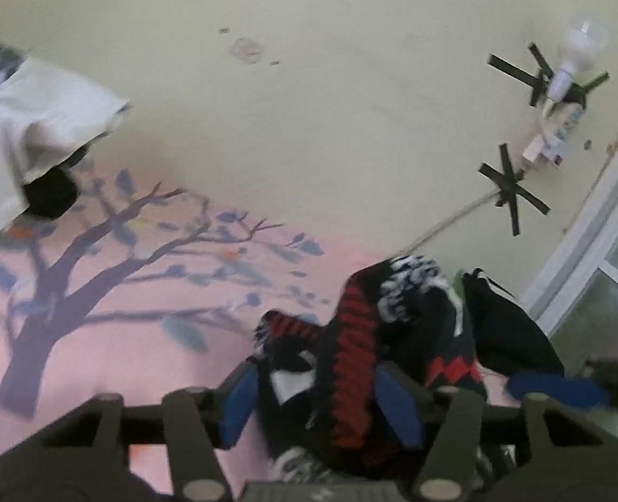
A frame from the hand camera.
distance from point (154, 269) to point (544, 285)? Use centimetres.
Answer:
79.6 cm
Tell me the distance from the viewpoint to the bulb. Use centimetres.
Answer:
45.3 cm
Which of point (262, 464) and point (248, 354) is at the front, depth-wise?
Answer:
point (262, 464)
